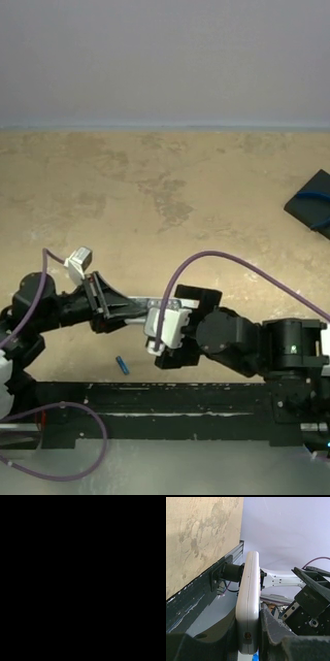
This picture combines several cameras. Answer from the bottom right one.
Quick one: depth of the remote control at <248, 600>? Roughly is fine. Reply in plain English.

The distance between the lens and the remote control at <248, 600> is 4 in.

